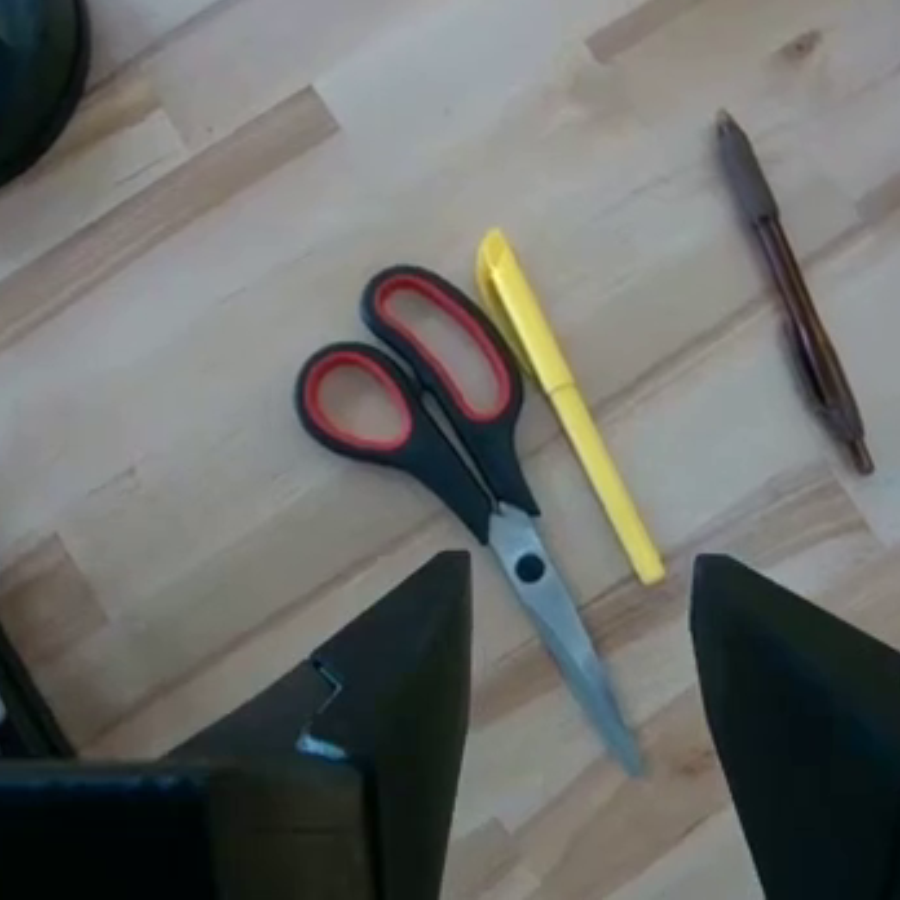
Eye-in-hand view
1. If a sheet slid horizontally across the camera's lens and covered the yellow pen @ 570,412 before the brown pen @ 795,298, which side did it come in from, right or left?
Left.
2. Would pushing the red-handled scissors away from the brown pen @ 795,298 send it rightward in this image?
No.
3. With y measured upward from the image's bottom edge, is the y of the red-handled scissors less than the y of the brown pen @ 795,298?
Yes.
